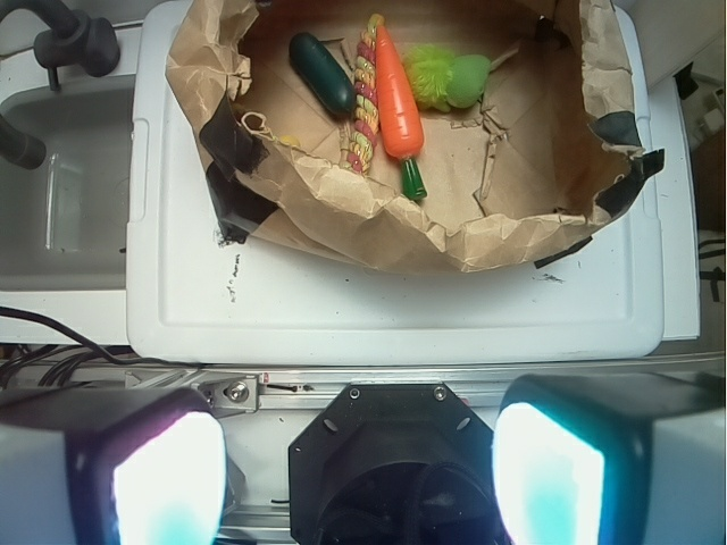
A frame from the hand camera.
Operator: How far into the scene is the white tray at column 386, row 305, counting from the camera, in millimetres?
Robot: 257 mm
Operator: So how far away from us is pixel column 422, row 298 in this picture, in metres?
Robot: 0.26 m
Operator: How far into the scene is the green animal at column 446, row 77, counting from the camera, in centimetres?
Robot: 24 cm
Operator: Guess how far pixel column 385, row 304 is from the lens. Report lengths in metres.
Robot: 0.26 m
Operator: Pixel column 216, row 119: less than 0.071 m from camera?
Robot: no
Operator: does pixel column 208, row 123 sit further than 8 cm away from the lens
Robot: yes
